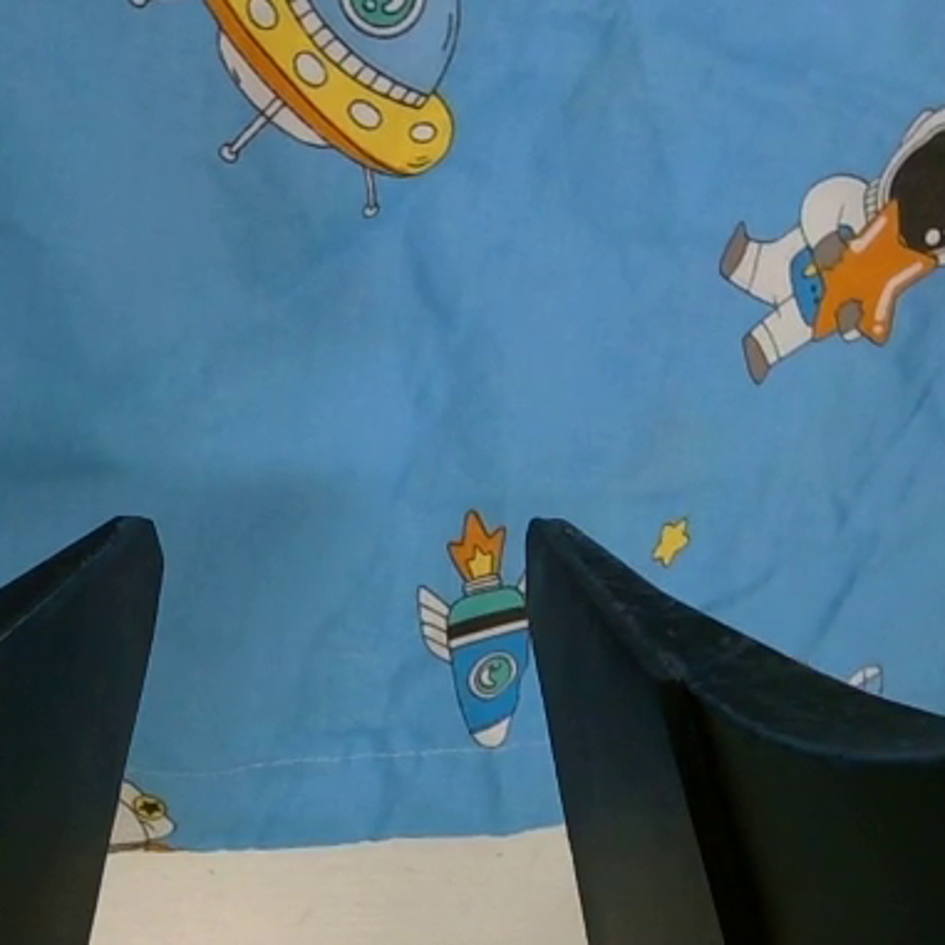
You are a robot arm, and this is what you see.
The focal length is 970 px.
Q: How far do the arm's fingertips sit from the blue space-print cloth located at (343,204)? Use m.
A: About 0.060 m from the blue space-print cloth located at (343,204).
